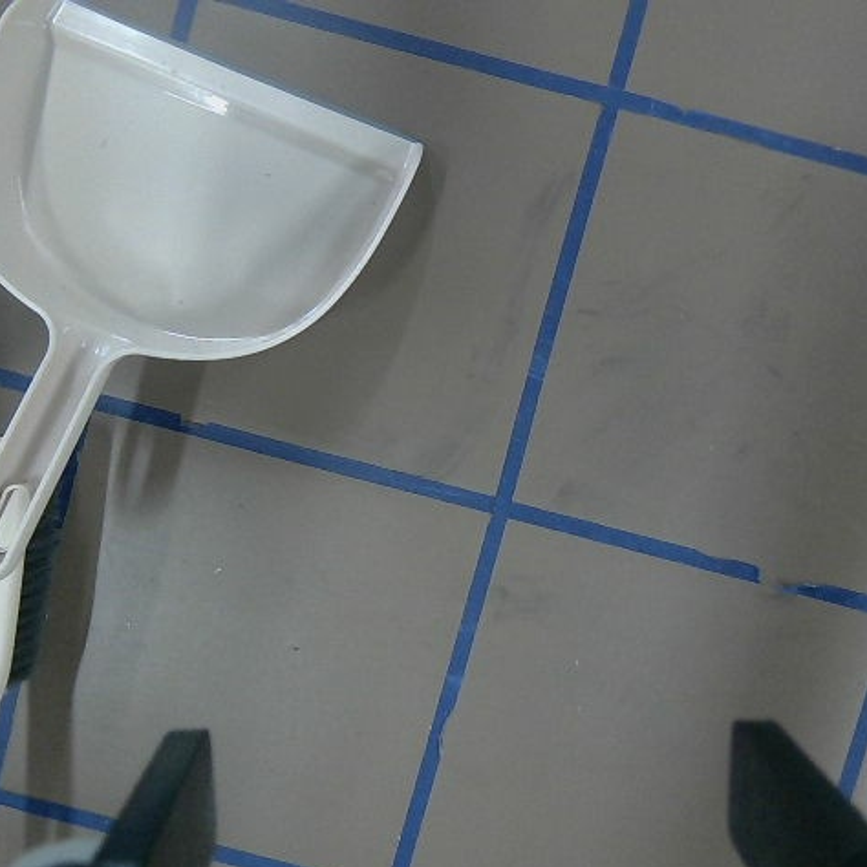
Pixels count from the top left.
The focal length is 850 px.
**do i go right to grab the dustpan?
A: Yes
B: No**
B

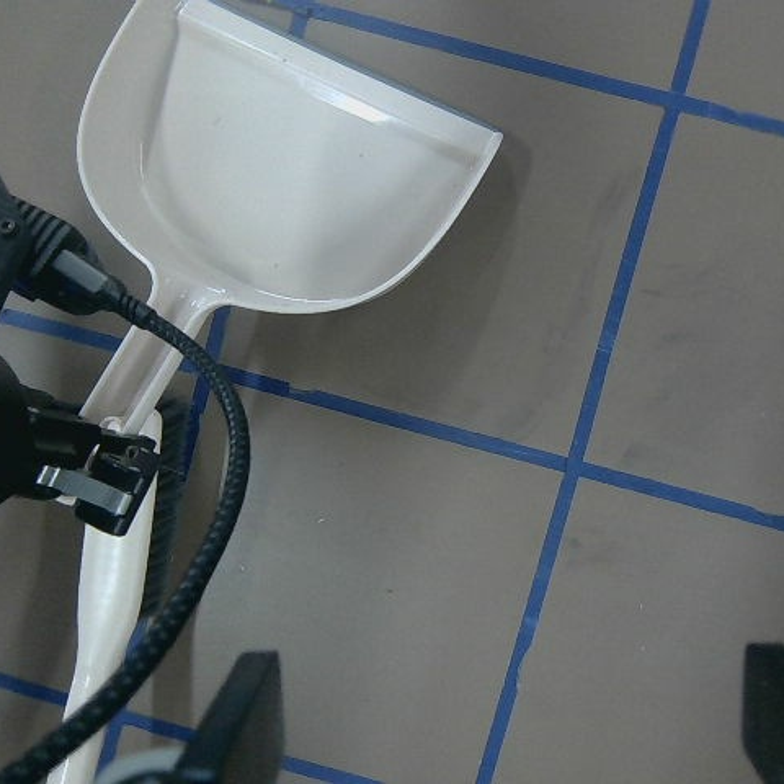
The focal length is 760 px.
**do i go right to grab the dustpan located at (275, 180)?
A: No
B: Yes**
A

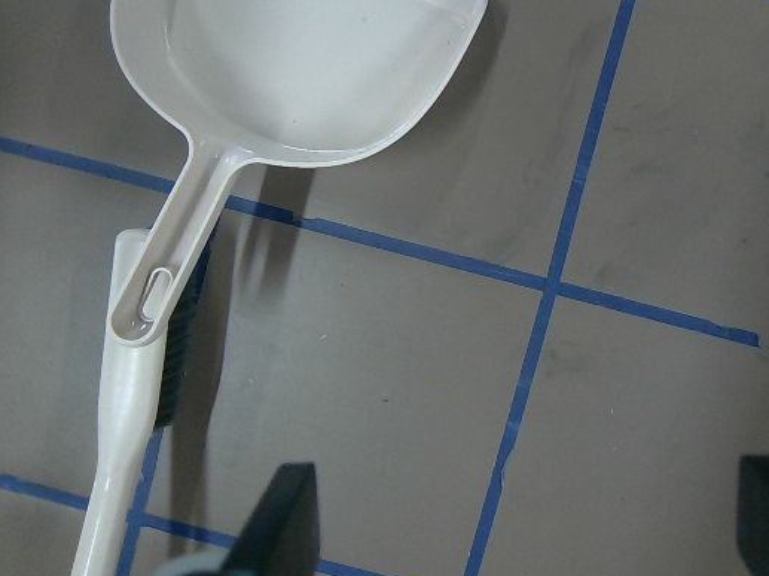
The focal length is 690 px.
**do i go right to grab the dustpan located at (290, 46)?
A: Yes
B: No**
B

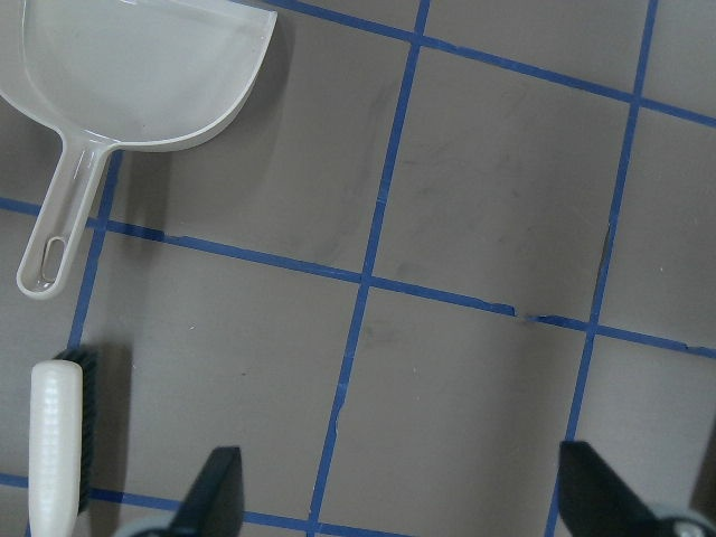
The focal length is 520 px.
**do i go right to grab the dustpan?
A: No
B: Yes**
A

